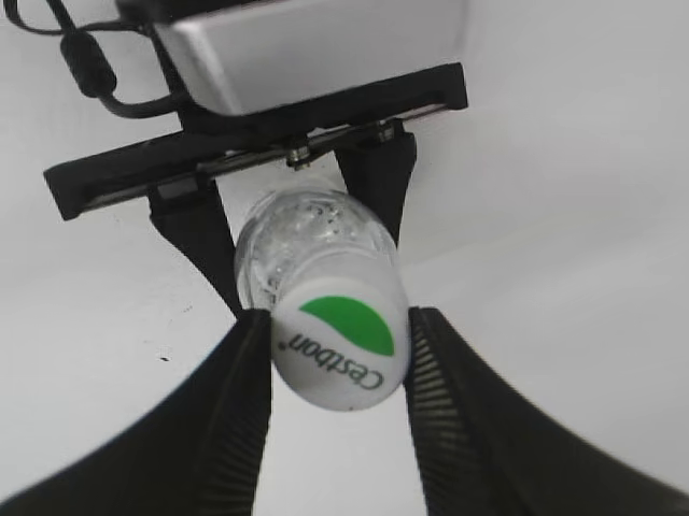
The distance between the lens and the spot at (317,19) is 11 cm.
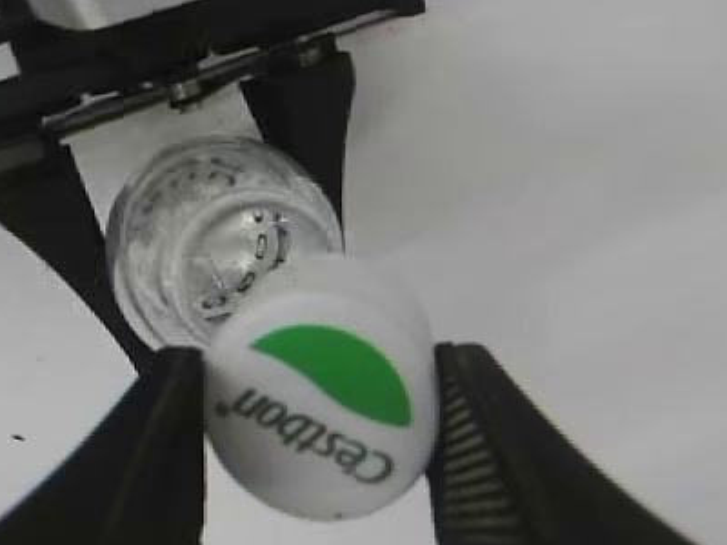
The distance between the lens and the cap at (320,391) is 10 cm.
